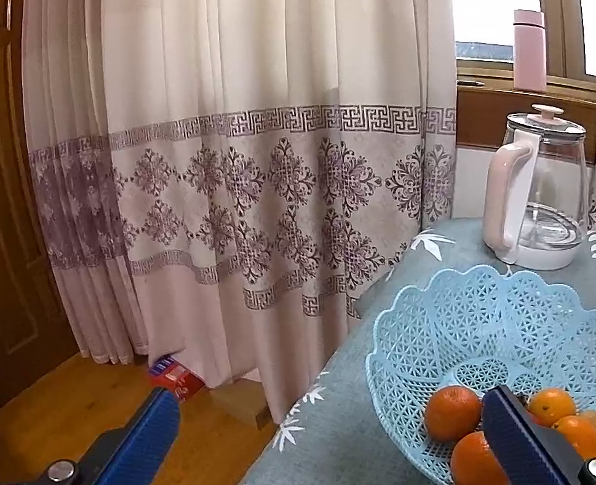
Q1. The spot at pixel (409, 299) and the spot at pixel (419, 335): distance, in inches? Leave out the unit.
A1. 1.2

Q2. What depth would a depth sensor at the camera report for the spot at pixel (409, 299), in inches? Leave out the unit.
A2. 11.4

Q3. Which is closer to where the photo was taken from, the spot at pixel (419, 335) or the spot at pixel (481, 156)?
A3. spot at pixel (419, 335)

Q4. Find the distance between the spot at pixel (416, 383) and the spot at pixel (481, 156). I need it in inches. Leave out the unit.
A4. 21.2

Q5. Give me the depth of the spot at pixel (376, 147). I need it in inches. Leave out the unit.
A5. 26.3

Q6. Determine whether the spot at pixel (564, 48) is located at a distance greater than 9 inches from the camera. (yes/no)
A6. Yes

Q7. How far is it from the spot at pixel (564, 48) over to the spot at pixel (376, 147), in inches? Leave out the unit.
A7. 18.9

